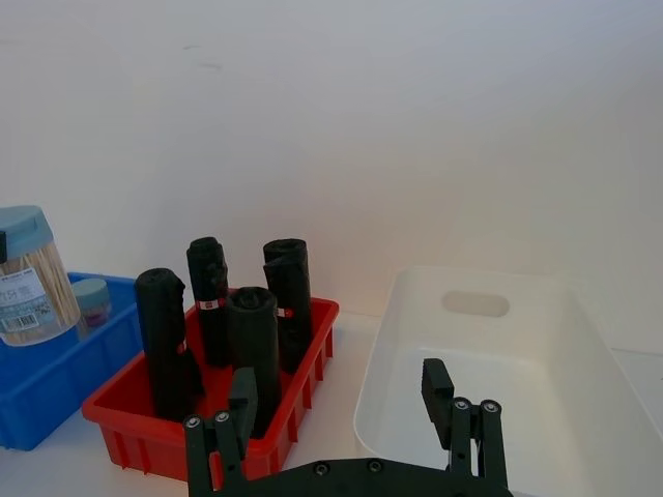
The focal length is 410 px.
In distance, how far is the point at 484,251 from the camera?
53.6cm

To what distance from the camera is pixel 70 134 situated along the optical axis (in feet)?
2.12

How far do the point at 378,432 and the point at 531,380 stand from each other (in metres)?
0.20

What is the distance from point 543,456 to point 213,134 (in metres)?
0.55

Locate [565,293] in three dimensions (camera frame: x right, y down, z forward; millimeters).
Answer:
(259, 49, 446)

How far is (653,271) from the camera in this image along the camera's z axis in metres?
0.48

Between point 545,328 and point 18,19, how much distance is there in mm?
841

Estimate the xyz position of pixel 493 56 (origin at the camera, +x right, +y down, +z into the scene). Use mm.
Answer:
(182, -215, 451)

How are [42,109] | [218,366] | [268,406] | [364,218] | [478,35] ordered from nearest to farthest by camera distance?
[268,406]
[478,35]
[218,366]
[364,218]
[42,109]

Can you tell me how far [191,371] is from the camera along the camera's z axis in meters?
0.41

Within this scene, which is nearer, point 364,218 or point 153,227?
point 364,218

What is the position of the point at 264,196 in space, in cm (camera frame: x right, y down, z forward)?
(-9.5, -7.7, 59.5)

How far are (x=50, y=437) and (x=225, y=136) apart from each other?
41.2 cm

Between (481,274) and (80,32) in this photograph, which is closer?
(481,274)

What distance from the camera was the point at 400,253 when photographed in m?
0.57

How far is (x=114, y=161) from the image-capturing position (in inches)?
25.34

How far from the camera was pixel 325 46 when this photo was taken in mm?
497

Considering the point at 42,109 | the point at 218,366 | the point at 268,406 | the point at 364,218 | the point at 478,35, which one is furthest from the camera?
the point at 42,109

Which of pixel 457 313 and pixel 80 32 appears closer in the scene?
pixel 457 313

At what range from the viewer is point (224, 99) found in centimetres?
55.9

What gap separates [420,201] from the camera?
0.54m

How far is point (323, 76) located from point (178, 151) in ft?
0.82

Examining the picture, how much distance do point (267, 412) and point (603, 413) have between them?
0.929 feet
